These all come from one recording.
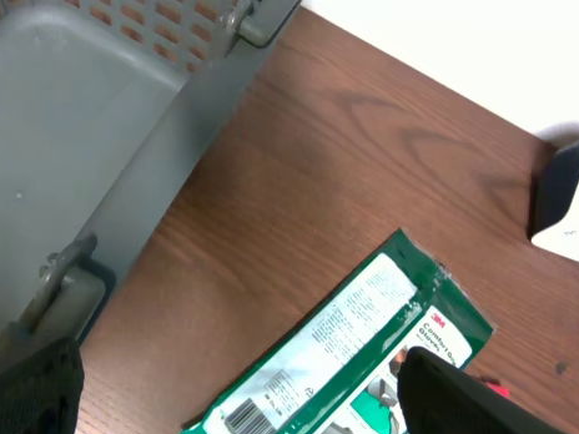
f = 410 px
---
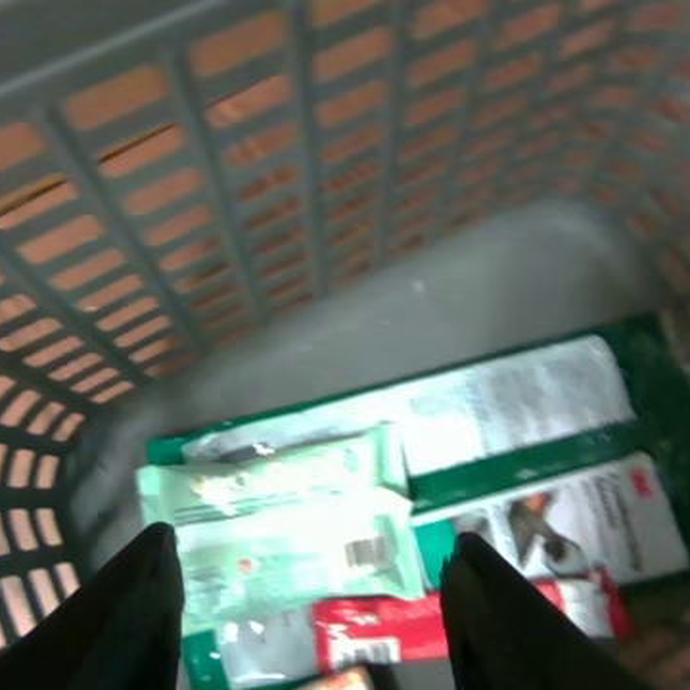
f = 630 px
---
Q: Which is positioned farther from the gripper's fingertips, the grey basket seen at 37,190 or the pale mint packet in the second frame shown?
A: the pale mint packet
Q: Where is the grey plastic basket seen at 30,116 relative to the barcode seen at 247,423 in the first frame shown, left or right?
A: left
